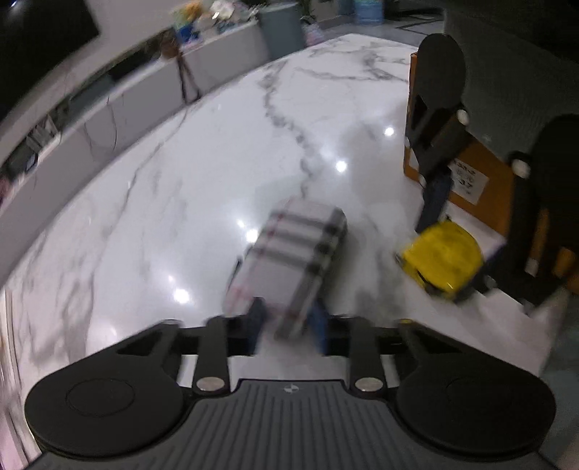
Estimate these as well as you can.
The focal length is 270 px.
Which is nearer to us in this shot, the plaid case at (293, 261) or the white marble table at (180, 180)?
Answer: plaid case
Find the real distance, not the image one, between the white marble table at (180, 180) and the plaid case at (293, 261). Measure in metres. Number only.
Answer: 0.203
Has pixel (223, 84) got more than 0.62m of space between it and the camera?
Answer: yes
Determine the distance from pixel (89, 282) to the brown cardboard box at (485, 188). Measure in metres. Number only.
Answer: 0.399
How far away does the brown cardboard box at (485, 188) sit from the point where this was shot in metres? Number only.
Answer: 0.164
